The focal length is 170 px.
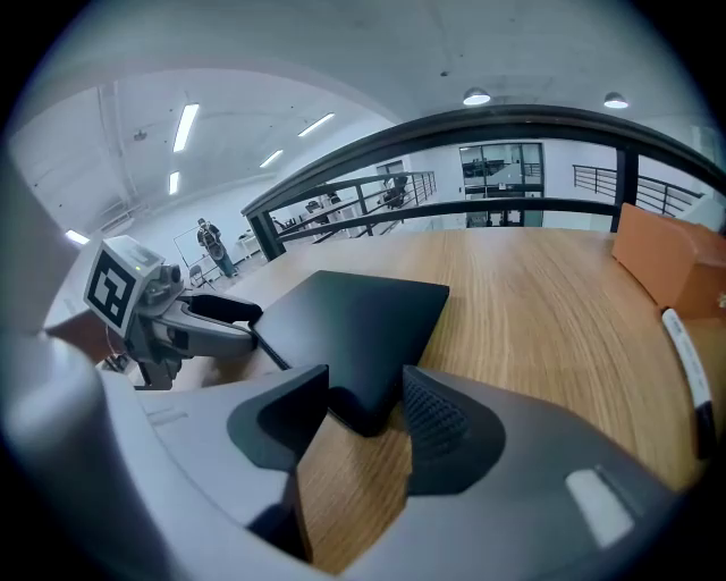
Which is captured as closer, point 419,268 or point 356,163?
point 419,268

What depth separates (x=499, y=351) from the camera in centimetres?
10.5

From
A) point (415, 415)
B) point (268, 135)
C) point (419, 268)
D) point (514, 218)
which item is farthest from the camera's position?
point (514, 218)

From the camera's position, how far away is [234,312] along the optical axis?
20.7cm

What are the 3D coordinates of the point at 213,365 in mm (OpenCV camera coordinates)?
(-199, 110, 172)

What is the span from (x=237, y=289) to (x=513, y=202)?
0.765 meters

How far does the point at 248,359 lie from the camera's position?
0.171 metres

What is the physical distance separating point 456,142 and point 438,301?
1.395 feet

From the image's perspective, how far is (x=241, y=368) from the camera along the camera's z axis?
0.526 ft

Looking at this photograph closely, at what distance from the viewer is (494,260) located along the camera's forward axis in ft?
0.668

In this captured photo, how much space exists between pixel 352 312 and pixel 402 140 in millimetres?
455

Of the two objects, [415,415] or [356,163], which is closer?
[415,415]

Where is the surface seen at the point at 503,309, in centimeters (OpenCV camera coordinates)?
(13.3, 2.5, 13.5)

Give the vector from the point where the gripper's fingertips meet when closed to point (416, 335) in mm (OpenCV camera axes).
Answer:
(48, -13, 18)

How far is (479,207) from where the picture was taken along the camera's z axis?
38.3cm

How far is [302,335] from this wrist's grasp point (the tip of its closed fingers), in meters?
0.071

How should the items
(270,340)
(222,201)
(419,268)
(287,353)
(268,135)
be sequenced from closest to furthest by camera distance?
(287,353), (270,340), (419,268), (268,135), (222,201)

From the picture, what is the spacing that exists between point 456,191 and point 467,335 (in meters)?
7.554

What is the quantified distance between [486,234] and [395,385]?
0.320 metres

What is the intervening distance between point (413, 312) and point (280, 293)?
25.9 cm

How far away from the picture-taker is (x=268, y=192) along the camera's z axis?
0.675 metres

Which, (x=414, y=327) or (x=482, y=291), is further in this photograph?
(x=482, y=291)

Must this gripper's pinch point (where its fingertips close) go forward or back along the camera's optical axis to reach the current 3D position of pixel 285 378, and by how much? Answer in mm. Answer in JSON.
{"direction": "back", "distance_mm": 37}

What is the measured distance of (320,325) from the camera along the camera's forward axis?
15.3 cm

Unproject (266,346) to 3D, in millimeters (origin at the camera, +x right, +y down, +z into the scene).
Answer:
(-106, 69, 165)

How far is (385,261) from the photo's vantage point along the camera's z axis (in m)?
0.295

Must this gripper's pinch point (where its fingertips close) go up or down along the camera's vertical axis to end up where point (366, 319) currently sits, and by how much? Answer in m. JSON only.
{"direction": "up", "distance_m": 0.023}
